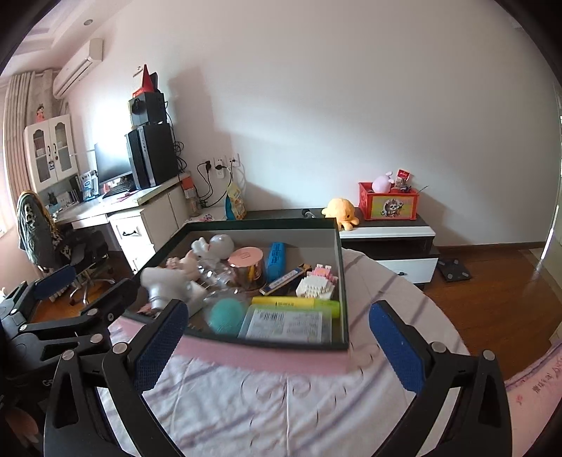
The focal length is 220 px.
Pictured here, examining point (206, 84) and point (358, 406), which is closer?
point (358, 406)

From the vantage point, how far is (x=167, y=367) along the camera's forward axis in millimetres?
190

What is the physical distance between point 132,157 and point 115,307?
1.229 metres

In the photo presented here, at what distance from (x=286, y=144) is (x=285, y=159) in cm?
9.0

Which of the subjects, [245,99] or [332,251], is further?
[245,99]

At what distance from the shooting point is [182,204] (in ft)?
4.124

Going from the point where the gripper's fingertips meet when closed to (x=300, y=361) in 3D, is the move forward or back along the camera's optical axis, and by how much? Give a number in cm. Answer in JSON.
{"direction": "forward", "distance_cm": 3.2}

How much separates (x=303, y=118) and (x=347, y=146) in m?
0.299

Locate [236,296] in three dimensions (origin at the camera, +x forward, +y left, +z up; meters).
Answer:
(0.254, 0.049, -0.067)

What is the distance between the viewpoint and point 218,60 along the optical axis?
0.951 meters

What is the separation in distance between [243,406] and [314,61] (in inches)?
55.75

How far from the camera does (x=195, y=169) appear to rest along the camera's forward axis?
1311 mm

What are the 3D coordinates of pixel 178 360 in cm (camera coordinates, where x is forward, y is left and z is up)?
(20.0, 11.1, -13.5)

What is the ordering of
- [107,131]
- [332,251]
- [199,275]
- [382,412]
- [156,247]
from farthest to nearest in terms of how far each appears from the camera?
[107,131], [156,247], [332,251], [199,275], [382,412]

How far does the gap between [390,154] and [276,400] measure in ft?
4.399

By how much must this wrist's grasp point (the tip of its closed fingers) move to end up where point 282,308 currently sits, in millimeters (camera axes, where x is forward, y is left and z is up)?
(91, -5, -34)

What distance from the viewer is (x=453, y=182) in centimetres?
108.3

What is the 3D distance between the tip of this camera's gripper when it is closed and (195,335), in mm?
101

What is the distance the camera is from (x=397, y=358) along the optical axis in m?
0.076

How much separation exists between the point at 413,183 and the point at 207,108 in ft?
4.536

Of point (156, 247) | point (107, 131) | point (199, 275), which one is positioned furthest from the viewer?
point (107, 131)

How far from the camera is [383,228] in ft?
3.365

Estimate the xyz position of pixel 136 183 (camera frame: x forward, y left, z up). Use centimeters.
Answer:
(105.0, 83.1, 33.8)

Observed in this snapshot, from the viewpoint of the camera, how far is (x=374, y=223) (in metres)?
1.070

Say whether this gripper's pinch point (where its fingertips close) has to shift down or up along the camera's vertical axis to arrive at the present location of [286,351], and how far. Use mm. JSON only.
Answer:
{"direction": "down", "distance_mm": 51}

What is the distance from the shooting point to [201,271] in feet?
0.986
